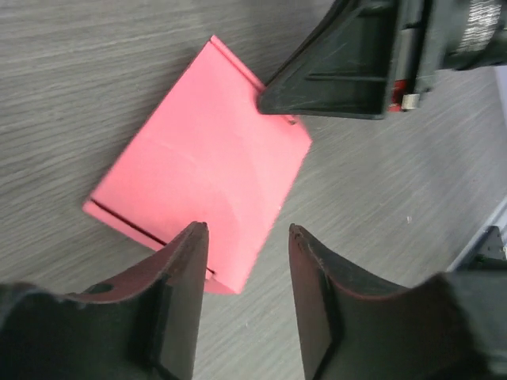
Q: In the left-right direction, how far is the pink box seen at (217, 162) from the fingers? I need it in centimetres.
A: 1.9 centimetres to the left
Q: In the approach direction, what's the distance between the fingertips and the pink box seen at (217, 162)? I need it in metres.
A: 0.053 metres
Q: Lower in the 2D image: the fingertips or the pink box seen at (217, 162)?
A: the fingertips
